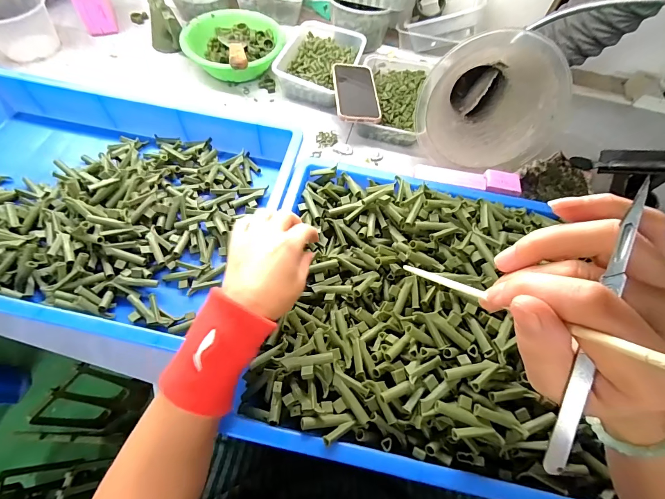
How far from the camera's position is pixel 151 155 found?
56.9 centimetres

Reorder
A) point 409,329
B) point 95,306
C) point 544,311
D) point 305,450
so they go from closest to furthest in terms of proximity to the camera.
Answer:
point 544,311, point 305,450, point 409,329, point 95,306

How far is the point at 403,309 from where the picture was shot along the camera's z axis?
0.404m

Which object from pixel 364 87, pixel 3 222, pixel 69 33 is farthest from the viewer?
pixel 69 33

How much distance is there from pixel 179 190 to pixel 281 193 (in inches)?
6.93

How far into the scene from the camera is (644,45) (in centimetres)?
84.8

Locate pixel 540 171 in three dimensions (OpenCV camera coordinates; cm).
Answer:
(39.2, -14.8, 61.7)

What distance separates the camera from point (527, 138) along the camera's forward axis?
1.845 ft

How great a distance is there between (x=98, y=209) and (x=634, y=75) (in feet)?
3.872

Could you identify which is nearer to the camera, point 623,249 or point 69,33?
point 623,249

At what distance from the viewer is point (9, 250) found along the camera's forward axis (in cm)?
43.8

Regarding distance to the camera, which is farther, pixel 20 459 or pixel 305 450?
pixel 20 459

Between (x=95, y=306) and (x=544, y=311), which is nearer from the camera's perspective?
(x=544, y=311)

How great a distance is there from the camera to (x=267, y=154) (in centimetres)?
58.0

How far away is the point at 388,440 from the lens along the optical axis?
32.6 cm

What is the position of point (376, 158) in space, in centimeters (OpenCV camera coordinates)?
(8.4, -17.2, 62.0)

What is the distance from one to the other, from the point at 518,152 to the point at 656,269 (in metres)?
0.489

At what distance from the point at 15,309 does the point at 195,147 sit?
1.090 ft

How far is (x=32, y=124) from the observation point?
599 millimetres

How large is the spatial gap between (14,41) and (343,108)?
693 mm

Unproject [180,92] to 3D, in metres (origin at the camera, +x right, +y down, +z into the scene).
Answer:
(-0.313, -0.323, 0.674)

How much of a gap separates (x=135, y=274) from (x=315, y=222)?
0.253m

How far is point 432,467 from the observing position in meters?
0.309
